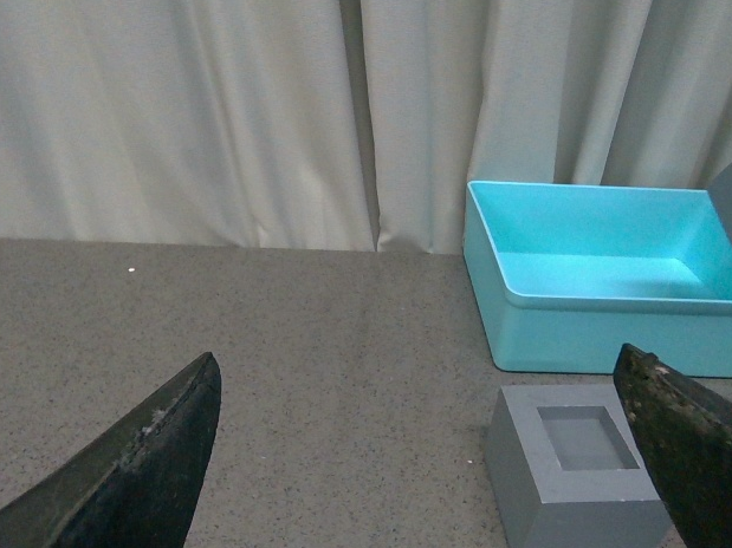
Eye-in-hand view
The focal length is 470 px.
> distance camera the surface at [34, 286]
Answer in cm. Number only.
56.9
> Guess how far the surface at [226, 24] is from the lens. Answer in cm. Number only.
50.9
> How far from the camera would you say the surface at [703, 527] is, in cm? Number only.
7.7
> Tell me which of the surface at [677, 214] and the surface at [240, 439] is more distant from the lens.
surface at [677, 214]
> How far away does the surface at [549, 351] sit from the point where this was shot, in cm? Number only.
43.9
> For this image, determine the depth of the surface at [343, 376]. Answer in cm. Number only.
45.3
